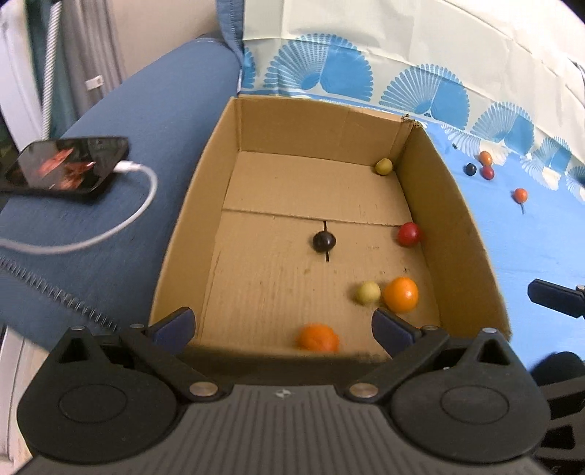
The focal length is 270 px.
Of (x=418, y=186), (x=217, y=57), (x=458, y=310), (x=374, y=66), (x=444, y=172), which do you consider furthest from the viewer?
(x=374, y=66)

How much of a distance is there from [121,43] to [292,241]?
93.6 centimetres

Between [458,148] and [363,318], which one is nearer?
[363,318]

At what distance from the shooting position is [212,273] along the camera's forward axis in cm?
29.0

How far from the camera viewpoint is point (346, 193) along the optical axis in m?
0.38

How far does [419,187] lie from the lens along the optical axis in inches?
13.57

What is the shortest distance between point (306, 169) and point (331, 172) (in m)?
0.04

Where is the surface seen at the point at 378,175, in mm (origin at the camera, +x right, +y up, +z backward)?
(151, 113, -413)

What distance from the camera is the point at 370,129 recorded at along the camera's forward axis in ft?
1.21

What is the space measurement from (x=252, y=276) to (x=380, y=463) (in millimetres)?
263

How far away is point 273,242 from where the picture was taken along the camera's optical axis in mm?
322

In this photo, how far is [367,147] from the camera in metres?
0.40

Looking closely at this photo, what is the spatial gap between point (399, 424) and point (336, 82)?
2.213ft

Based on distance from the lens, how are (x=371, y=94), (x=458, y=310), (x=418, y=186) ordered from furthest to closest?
(x=371, y=94) > (x=418, y=186) > (x=458, y=310)

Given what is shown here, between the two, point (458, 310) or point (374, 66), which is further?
point (374, 66)

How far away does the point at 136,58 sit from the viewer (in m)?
0.67

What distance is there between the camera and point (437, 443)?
1.45 inches

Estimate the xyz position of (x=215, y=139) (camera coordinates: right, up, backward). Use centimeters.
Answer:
(-7.7, 11.7, -27.9)

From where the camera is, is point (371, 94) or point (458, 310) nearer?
point (458, 310)

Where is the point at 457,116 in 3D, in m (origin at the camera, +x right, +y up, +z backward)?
(0.473, 0.353, -0.573)

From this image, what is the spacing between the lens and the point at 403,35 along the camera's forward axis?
45.5 centimetres

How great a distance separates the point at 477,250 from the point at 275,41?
0.57 meters

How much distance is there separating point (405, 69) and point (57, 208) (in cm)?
71.3
